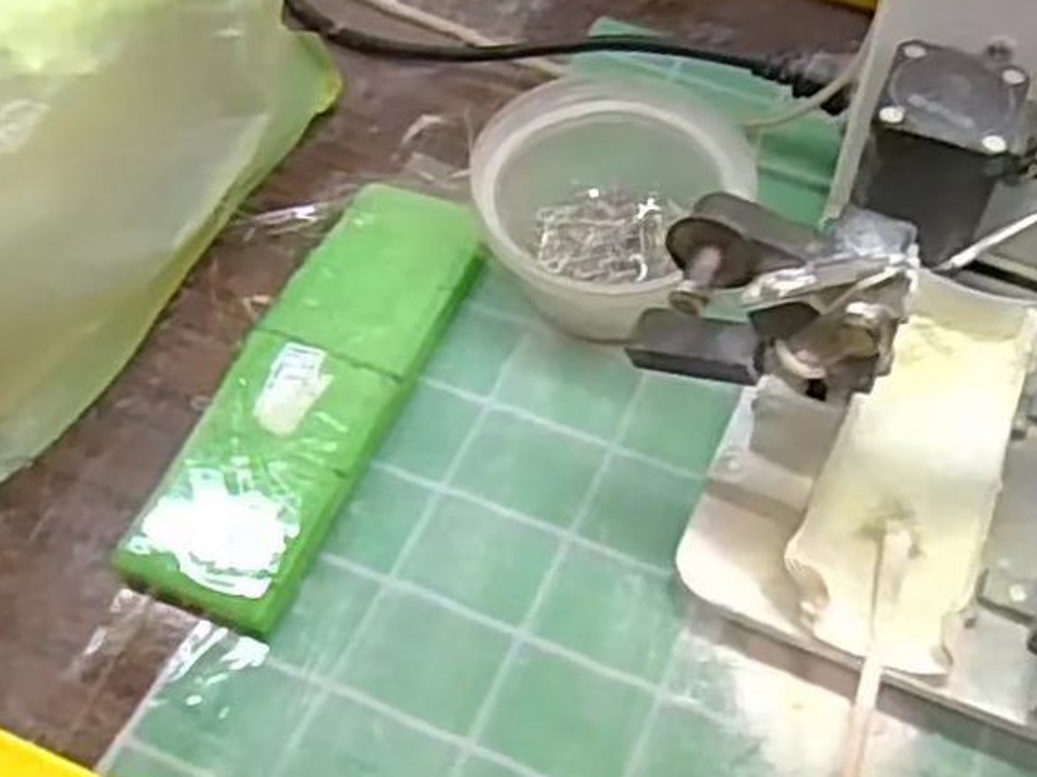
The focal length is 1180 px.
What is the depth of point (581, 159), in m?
0.408
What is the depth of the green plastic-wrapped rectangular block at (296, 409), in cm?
41.7
